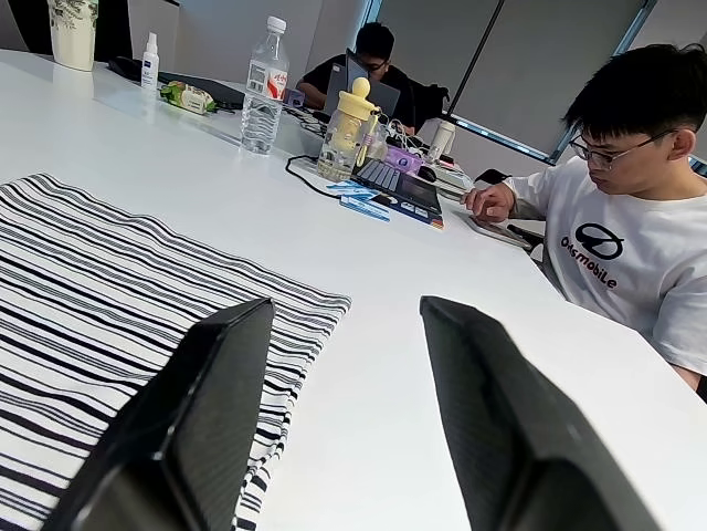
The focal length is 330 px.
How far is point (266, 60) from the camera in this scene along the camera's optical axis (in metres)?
0.60

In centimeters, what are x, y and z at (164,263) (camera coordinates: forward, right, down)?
(28.2, -15.7, -1.8)

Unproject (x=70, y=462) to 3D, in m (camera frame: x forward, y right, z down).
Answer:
(0.151, -0.128, 0.081)

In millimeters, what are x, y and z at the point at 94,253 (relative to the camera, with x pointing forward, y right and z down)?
(263, -201, -25)

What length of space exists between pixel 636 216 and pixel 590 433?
2.768 ft

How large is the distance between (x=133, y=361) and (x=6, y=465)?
0.07 meters

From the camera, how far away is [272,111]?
2.120 ft

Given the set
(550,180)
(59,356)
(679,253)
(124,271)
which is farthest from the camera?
(550,180)

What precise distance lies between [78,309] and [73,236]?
90 millimetres

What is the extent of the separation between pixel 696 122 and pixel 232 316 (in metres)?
0.85

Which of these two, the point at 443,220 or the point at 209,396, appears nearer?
the point at 209,396

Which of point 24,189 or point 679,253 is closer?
point 24,189

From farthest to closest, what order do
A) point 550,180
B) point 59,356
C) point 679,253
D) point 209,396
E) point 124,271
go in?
1. point 550,180
2. point 679,253
3. point 124,271
4. point 59,356
5. point 209,396

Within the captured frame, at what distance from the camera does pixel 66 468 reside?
14.9cm

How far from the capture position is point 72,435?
0.16m

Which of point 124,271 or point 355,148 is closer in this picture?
point 124,271

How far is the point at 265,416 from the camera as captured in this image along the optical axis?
0.668 feet

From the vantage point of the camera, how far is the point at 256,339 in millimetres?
89

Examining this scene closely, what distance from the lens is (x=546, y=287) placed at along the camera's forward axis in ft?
1.99

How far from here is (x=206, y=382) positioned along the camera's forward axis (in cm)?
6.1

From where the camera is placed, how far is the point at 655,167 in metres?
0.63

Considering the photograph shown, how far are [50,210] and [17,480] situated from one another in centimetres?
23.7

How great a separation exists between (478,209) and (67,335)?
0.83 meters
